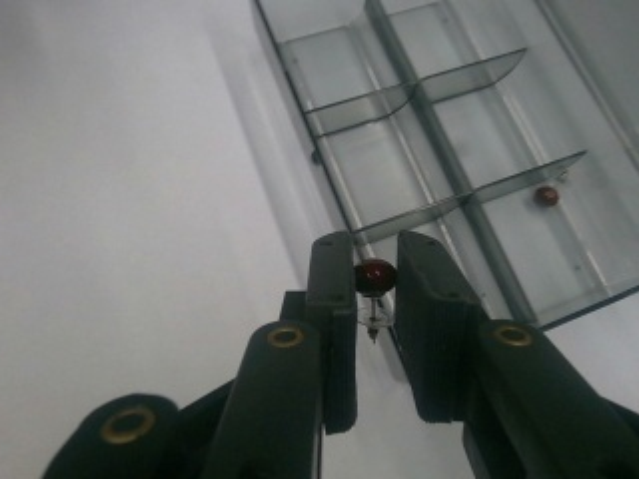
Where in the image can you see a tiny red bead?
[376, 274]

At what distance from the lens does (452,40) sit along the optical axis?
23.7cm

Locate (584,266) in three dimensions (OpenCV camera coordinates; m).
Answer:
(0.125, 0.013, 0.203)

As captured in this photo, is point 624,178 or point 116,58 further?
point 116,58

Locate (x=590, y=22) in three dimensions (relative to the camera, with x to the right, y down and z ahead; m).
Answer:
(0.158, -0.126, 0.248)

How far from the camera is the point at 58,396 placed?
0.177 meters

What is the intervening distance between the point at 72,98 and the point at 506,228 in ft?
0.731

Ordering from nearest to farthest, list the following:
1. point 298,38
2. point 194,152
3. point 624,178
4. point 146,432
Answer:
point 146,432 < point 624,178 < point 194,152 < point 298,38

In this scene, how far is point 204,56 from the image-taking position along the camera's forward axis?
229 millimetres

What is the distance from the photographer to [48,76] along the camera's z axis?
0.723ft

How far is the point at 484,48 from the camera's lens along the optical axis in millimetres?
235

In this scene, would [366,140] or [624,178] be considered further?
[366,140]

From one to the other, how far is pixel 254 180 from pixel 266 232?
2.7cm

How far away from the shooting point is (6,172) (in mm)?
204

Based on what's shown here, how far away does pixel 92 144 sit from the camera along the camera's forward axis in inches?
8.30

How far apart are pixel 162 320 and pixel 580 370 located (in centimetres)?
18.6

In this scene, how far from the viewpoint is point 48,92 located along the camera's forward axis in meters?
0.218

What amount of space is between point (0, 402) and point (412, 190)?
198mm
